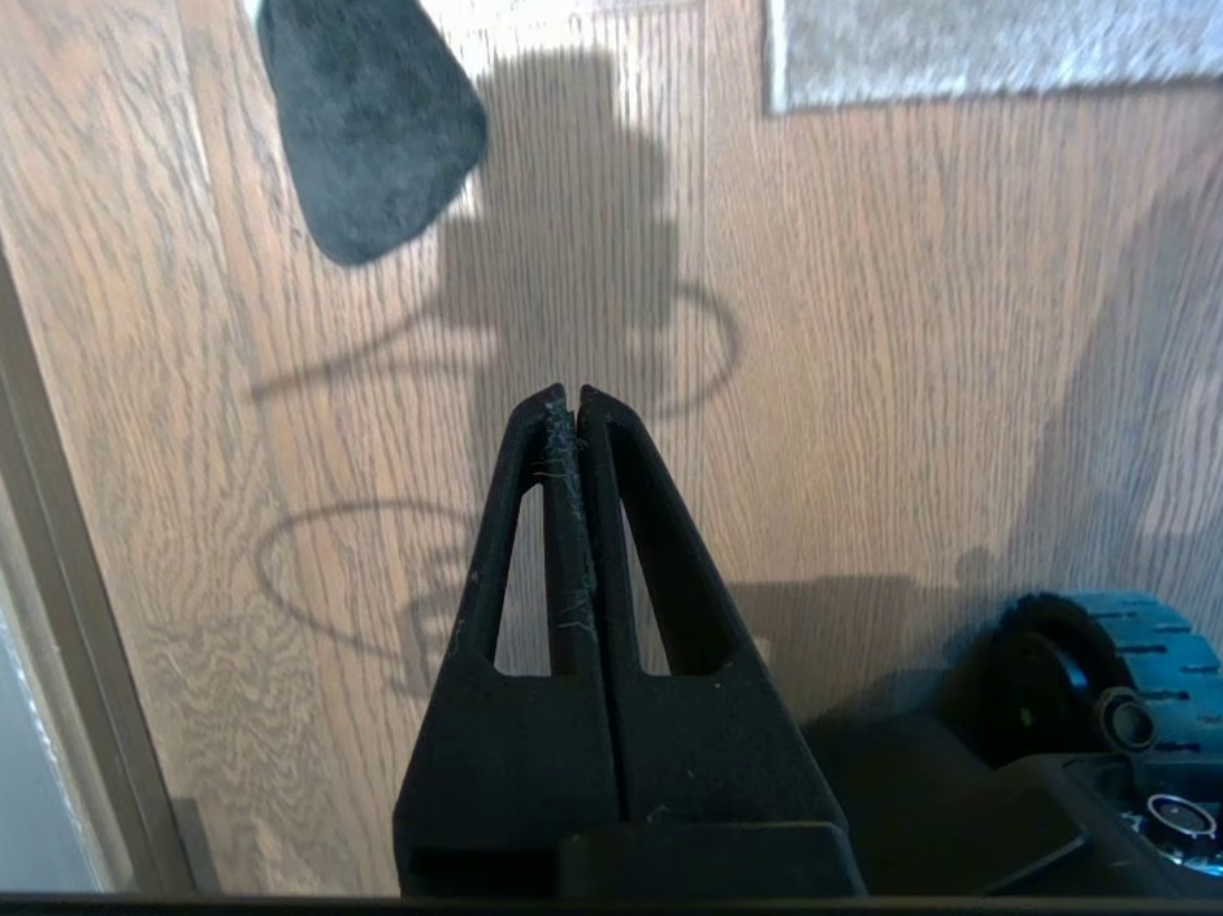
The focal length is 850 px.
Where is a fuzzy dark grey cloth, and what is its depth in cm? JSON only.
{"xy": [374, 95], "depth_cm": 36.7}
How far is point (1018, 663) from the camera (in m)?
0.488
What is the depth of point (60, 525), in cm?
48.2
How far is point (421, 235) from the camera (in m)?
0.437
